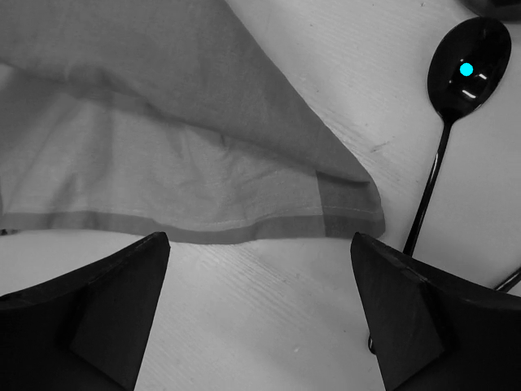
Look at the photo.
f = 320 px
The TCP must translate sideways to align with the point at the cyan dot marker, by 4.6 in right.
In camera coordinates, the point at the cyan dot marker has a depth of 7.0 in.
